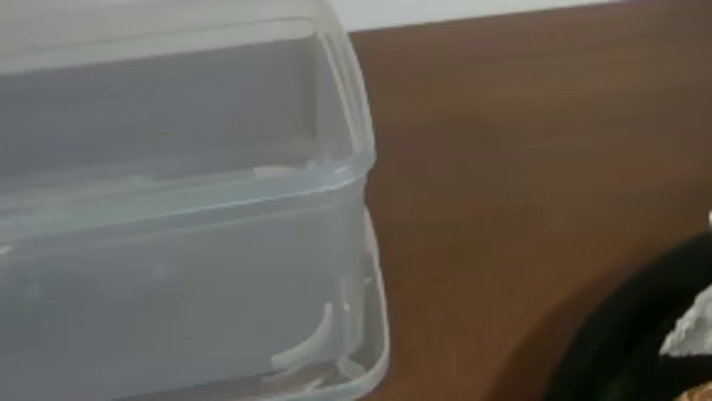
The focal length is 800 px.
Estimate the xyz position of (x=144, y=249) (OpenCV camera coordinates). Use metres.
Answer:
(-0.072, 0.016, 0.277)

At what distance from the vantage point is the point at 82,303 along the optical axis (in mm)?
291

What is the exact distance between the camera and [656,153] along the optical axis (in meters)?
0.452

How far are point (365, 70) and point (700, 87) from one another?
22.5 cm

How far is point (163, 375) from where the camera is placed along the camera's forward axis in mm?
323

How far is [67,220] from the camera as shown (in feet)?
0.851

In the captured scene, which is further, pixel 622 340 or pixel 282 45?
pixel 282 45

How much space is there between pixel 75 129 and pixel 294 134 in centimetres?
12.2

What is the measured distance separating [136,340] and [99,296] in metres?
0.028

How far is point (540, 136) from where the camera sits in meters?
0.477

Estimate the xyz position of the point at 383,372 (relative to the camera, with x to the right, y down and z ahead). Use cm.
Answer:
(1.1, 7.0, 33.3)

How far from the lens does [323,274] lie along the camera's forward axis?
0.303m

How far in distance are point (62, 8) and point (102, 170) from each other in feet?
0.597

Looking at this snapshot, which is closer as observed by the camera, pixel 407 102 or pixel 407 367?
pixel 407 367

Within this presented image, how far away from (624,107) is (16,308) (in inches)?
14.53

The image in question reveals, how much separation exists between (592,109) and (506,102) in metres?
0.054

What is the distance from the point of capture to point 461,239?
1.323ft

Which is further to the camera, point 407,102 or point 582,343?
point 407,102

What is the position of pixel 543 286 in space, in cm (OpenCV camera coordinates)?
(8.6, 3.9, 37.0)

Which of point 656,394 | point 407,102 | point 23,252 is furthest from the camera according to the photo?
point 407,102

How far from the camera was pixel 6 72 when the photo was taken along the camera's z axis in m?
0.426

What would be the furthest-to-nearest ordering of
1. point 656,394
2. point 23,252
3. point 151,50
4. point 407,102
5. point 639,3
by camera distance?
1. point 639,3
2. point 407,102
3. point 151,50
4. point 656,394
5. point 23,252

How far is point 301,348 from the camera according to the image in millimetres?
329
